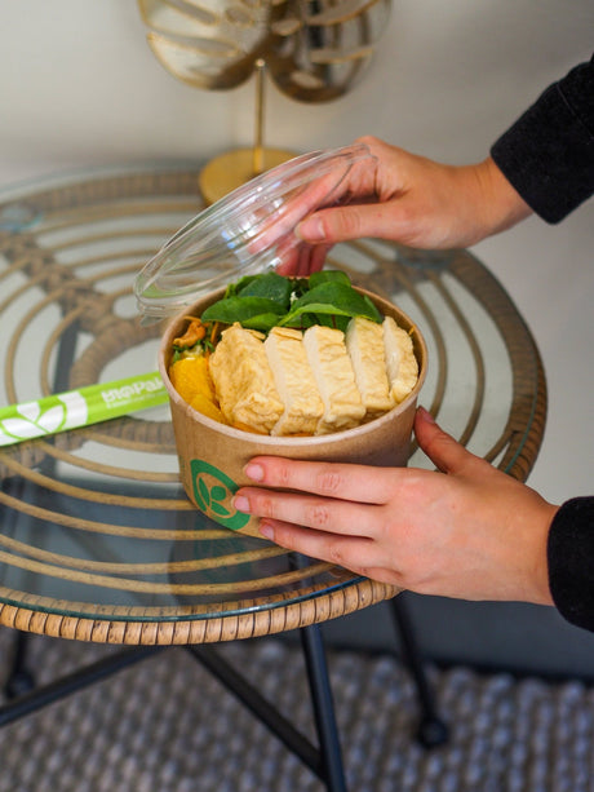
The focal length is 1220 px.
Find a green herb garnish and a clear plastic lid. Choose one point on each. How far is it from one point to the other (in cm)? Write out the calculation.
Green herb garnish: pixel (292, 302), depth ~ 71.4 cm
Clear plastic lid: pixel (243, 231), depth ~ 75.4 cm
Offset across the image ~ 5.6 cm
Depth offset = 75.4 - 71.4 = 4.0 cm
Straight-line distance = sqrt(offset across the image**2 + depth offset**2) = sqrt(5.6**2 + 4.0**2) = 6.9 cm
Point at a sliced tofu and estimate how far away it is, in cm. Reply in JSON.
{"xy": [293, 383], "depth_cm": 65.3}
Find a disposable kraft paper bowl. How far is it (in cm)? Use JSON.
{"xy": [236, 447], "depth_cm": 63.7}
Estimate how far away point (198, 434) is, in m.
0.649
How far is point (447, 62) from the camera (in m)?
1.060
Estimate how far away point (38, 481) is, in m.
0.732
